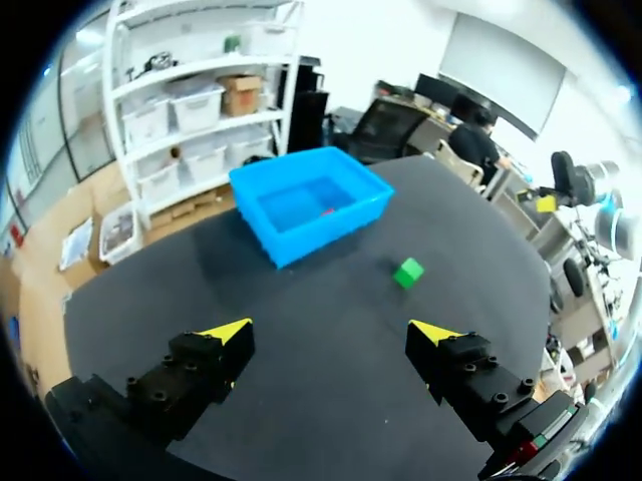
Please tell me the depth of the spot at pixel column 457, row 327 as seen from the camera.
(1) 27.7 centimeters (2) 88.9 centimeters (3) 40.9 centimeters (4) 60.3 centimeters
(1) 27.7 centimeters
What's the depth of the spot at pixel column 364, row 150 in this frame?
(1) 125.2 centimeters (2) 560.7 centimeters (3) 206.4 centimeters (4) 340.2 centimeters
(1) 125.2 centimeters
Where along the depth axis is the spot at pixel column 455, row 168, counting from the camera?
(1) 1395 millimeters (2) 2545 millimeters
(1) 1395 millimeters
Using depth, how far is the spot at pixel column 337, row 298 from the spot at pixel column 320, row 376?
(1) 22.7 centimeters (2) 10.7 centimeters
(2) 10.7 centimeters
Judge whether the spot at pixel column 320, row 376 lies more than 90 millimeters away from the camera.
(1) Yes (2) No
(1) Yes
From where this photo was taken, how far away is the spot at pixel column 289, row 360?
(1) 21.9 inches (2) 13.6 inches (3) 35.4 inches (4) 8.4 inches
(4) 8.4 inches
